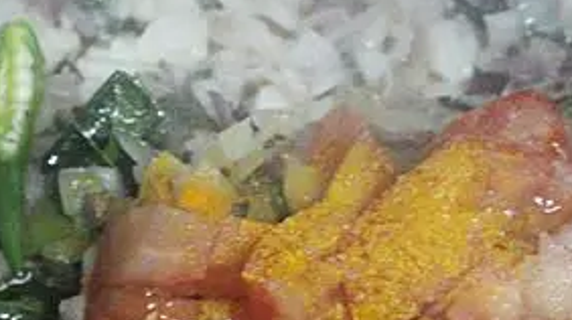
the green chili at (13, 132) z-depth: 45.8 cm
